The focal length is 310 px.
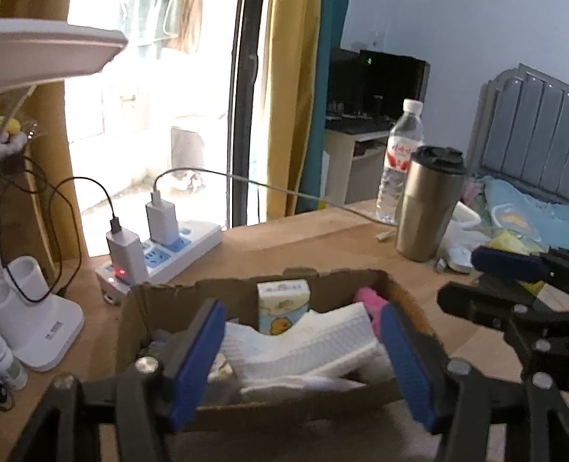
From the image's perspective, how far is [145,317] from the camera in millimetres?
272

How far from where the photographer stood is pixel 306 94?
1.00 m

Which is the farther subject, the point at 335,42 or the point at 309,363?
the point at 335,42

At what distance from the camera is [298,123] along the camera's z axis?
1.04 metres

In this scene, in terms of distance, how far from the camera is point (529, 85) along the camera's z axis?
54.14 inches

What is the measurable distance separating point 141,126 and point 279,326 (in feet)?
5.58

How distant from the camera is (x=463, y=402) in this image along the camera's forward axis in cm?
6.1

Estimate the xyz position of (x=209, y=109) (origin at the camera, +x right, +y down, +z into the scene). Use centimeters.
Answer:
(-42.7, -67.8, 156.5)

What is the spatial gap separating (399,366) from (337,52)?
170.8 cm

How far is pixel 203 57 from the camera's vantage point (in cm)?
136.8

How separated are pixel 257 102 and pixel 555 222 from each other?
1736mm

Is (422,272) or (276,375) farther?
(422,272)

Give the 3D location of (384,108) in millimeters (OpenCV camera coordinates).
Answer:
(616, -763, 1706)

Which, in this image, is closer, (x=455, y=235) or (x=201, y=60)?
(x=455, y=235)

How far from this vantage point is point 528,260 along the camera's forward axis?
15.4cm

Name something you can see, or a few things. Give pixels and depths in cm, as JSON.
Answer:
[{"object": "waffled white cloth", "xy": [302, 346], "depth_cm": 20.0}]

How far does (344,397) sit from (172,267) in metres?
0.27

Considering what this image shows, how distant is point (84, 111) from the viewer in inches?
57.37
